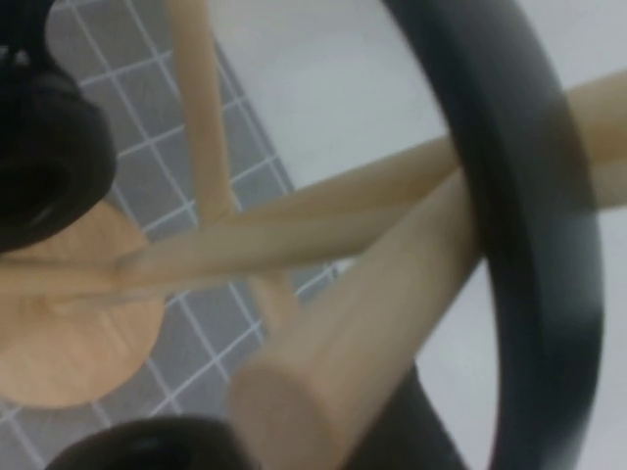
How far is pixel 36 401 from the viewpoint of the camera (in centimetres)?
29.4

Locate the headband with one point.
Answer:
(525, 195)

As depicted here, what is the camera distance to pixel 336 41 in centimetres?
45.1

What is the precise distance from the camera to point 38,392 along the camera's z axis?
0.969 feet

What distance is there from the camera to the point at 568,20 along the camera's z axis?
13.14 inches
